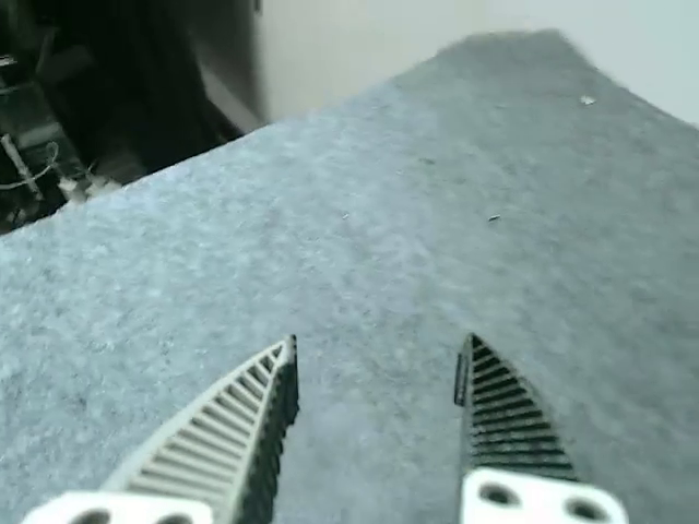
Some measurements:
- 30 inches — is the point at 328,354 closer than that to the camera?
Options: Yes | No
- Yes
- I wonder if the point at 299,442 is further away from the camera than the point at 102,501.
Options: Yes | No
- Yes
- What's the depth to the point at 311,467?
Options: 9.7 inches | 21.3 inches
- 9.7 inches
